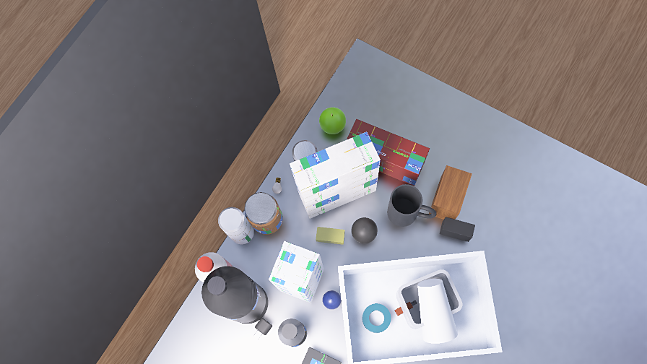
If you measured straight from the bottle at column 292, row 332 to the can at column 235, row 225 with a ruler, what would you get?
0.24 m
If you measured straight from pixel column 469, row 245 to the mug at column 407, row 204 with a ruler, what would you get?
0.16 m
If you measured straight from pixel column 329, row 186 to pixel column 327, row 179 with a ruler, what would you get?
0.04 m
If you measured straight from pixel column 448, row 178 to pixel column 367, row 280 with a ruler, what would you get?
0.28 m
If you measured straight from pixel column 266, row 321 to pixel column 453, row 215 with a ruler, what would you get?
0.45 m
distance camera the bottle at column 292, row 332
1.14 m
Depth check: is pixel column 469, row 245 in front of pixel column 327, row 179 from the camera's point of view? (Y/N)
N
